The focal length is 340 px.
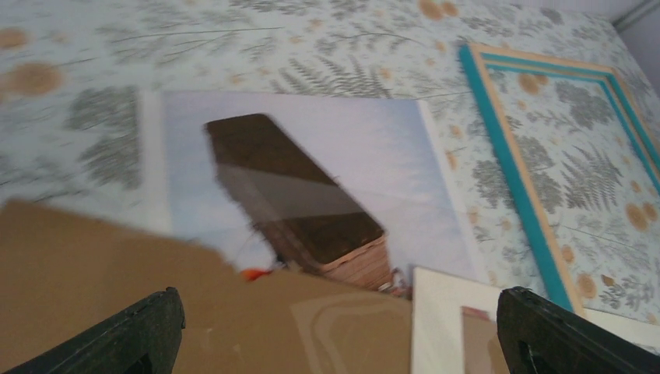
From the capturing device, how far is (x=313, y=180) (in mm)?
302

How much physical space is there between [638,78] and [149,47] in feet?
2.719

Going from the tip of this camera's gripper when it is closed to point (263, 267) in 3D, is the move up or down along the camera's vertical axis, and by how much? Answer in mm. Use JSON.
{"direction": "down", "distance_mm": 28}

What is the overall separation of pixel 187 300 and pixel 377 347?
0.148m

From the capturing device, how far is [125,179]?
0.807ft

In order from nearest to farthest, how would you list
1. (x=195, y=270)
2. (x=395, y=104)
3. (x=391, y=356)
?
(x=195, y=270) < (x=391, y=356) < (x=395, y=104)

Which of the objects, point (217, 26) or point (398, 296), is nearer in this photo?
point (398, 296)

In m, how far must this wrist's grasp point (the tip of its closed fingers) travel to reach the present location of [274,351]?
0.169

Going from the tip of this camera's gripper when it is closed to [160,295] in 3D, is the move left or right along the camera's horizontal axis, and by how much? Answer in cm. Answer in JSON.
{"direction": "left", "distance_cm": 4.6}

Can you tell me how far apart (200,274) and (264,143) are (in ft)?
0.397

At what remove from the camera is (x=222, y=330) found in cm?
23.1

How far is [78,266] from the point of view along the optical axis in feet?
0.704

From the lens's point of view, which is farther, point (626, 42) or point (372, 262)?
point (626, 42)

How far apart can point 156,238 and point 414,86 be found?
0.315 metres

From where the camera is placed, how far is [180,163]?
0.265 m

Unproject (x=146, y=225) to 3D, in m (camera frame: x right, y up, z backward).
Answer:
(-0.132, -0.028, -0.240)

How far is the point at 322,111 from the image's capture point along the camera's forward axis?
334 millimetres

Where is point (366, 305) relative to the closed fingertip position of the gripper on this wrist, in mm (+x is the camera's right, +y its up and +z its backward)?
(27, -63, -178)

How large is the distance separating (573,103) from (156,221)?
59.7cm

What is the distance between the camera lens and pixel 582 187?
44.6 cm

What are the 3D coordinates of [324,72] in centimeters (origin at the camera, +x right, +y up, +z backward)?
(-0.8, 11.9, -35.4)

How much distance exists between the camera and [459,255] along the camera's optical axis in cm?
33.1

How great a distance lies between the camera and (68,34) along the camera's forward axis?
271mm

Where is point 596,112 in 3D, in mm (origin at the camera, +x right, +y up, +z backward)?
(425, 118, -534)

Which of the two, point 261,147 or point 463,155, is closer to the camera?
point 261,147

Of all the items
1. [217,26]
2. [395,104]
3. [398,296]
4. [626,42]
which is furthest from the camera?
[626,42]

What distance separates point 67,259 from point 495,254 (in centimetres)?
36.6
